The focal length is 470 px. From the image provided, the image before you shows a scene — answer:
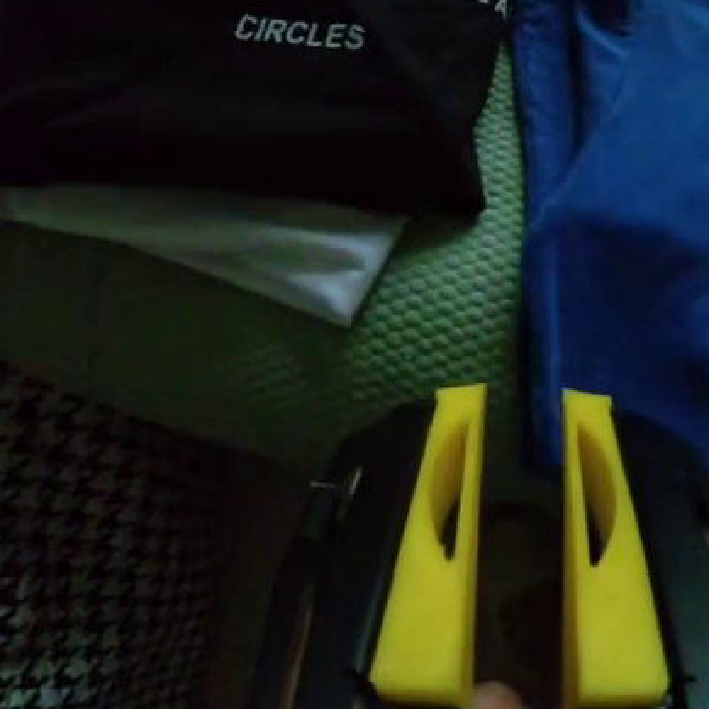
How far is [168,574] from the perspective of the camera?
2.071 ft

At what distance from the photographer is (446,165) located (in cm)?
25.5

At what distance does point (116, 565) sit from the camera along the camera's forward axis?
0.555 m

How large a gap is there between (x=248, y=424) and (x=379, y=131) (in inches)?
7.43

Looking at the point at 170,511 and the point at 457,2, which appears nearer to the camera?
the point at 457,2

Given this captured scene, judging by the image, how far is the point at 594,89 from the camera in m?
0.266

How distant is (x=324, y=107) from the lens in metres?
0.242

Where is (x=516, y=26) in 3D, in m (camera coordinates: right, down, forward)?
(0.098, -0.252, 0.303)

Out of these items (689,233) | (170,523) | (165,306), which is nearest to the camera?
(689,233)

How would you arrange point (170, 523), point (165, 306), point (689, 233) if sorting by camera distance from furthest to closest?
point (170, 523) > point (165, 306) > point (689, 233)

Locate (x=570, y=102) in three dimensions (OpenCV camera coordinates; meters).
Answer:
(0.132, -0.177, 0.279)

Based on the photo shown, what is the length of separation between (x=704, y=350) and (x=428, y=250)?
171 mm

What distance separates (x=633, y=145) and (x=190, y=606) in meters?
0.795

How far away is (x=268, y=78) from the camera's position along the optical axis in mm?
243

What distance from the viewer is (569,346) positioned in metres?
0.239

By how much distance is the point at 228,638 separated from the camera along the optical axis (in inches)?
29.10

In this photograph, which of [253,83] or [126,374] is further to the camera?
[126,374]

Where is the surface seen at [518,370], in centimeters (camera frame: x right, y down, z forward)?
(8.9, 0.8, 25.1)

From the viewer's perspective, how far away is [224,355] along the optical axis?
29.8 cm

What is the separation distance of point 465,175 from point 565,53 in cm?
15.0

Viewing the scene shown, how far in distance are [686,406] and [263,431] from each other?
0.258 metres

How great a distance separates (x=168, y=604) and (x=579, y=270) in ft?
2.254

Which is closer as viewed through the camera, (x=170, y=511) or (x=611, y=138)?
(x=611, y=138)
